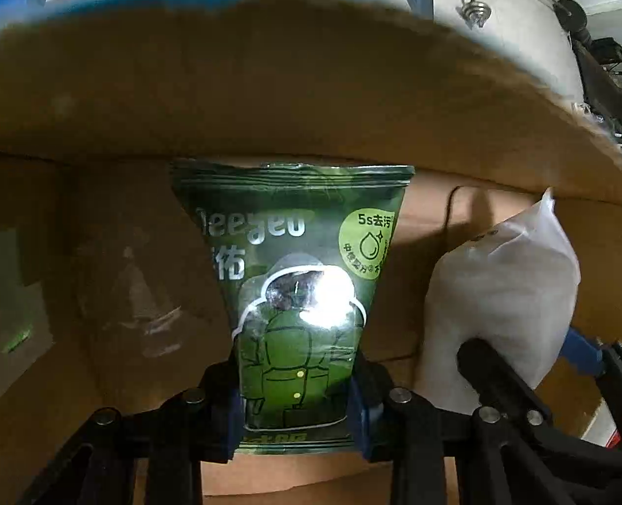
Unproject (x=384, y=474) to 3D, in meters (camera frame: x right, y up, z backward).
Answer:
(0.065, -0.186, -0.198)

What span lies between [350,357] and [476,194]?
143 millimetres

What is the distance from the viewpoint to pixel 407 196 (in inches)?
6.10

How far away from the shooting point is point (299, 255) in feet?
0.241

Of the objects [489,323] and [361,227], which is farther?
[489,323]

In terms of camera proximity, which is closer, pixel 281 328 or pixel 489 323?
pixel 281 328

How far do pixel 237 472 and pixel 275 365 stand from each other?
0.162 m

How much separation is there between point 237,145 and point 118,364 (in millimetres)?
128

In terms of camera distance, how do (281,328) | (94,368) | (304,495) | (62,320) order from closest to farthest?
(281,328) → (62,320) → (94,368) → (304,495)

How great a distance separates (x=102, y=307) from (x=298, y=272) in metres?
0.114

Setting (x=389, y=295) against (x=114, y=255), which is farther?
(x=389, y=295)

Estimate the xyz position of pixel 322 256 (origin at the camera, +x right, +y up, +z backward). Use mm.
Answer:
(3, -1, -74)

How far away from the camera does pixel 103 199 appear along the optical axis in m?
0.113

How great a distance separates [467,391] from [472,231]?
0.322 ft

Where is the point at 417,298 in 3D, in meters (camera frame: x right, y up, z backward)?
(0.064, -0.027, -0.172)

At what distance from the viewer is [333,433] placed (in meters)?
0.083

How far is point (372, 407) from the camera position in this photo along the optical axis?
0.070 meters

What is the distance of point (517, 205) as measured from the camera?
18.0cm

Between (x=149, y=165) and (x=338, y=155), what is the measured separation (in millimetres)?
84

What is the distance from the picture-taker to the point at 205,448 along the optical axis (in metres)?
0.058

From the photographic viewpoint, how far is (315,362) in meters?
0.078

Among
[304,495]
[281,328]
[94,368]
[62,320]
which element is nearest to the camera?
[281,328]

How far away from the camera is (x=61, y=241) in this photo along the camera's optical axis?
0.103 meters
